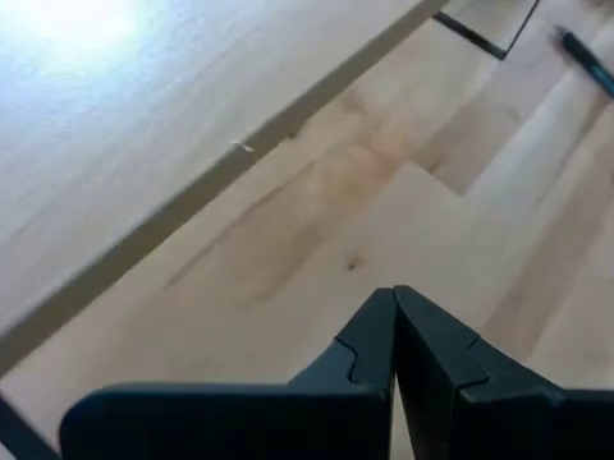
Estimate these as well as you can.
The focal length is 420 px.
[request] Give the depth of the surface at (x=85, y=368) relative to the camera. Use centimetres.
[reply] 21.1 centimetres
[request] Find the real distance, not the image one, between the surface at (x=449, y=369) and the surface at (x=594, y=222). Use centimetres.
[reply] 26.9 centimetres
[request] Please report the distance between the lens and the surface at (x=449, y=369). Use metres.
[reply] 0.061 metres
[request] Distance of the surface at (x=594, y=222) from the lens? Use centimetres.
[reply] 26.4 centimetres
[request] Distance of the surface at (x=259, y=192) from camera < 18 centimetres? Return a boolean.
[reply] false
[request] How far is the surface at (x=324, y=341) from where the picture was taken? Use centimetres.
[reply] 22.2 centimetres
